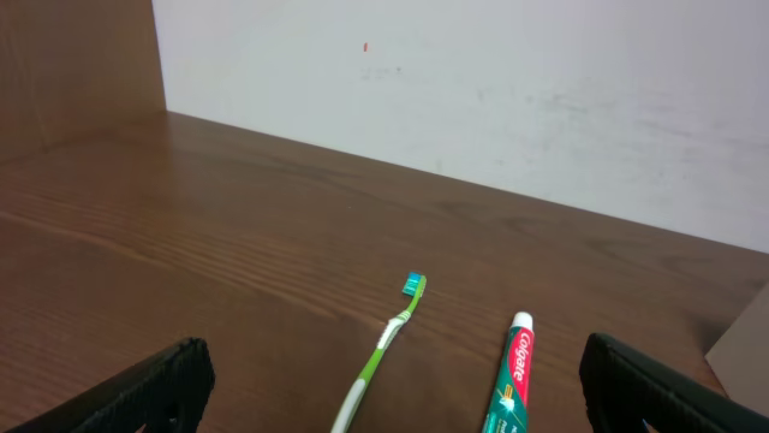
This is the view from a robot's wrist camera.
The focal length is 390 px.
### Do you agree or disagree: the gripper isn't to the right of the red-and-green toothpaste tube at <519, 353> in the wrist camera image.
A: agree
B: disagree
A

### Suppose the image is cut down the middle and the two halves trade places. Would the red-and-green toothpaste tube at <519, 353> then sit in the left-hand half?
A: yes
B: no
A

